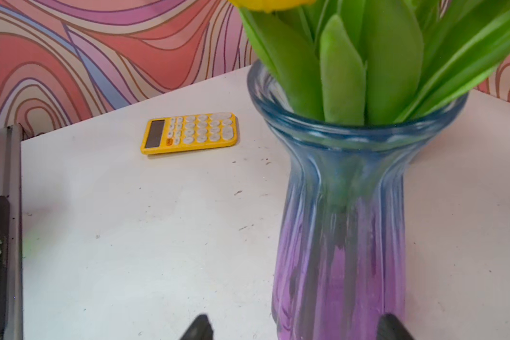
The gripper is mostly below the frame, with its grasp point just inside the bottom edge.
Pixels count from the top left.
How much space is there between your fingertips and the purple vase at pixel (339, 279)? In cm, please. Tell me briefly.
Looks like 10.4cm.
Can you tell me the distance from the gripper's fingers to the yellow calculator at pixel (191, 131)? In cm, please. Tell me briefly.
Estimated at 44.6cm.
